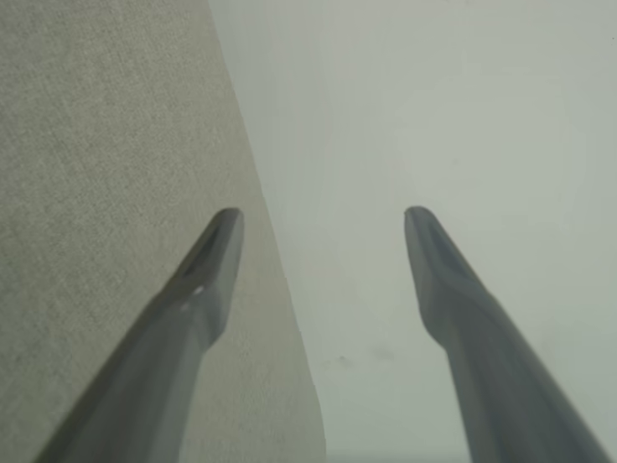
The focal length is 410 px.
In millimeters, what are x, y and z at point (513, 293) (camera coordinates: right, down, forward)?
(413, 126, 815)

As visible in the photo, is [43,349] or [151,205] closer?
[43,349]

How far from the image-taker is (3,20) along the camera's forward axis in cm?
15.5

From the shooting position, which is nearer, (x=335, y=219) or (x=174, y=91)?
(x=174, y=91)

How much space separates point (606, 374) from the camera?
928 millimetres

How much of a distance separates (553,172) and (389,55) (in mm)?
340

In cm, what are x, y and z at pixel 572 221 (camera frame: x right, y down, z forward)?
(47.1, -1.6, 69.8)

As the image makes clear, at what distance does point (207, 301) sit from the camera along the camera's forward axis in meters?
0.086

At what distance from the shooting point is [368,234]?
767 millimetres

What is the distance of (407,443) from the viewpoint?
1.198m

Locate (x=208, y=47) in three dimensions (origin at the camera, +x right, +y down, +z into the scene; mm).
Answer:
(-81, -149, 323)

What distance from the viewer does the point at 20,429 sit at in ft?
0.549

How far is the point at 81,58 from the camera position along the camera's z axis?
7.59 inches

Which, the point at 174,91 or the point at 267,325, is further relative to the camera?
the point at 267,325

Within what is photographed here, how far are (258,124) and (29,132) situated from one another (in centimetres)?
50.9

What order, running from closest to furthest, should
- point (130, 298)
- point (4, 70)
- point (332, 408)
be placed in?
point (4, 70)
point (130, 298)
point (332, 408)

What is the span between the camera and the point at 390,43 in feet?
1.819

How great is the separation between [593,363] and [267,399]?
2.839ft

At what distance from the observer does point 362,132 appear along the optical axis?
0.643 m

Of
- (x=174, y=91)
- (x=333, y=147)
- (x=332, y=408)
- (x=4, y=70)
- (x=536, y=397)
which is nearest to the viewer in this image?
(x=536, y=397)

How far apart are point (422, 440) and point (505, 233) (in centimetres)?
73.9

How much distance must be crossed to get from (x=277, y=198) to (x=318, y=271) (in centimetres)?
18.7

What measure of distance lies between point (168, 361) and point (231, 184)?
11.38 inches
